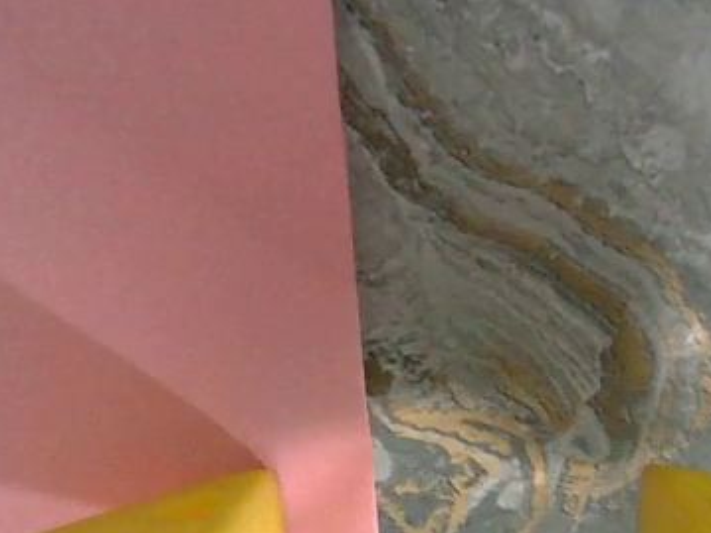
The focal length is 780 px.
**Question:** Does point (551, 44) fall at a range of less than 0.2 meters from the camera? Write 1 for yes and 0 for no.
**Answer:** 1

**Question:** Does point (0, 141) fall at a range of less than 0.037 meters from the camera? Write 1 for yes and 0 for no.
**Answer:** 0

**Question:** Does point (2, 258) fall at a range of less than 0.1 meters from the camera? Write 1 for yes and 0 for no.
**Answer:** 1

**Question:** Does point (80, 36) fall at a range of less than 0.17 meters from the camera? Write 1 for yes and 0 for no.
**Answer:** 1

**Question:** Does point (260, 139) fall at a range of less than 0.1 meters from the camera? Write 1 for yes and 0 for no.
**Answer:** 1

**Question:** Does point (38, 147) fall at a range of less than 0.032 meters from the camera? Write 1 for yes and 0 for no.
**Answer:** 0

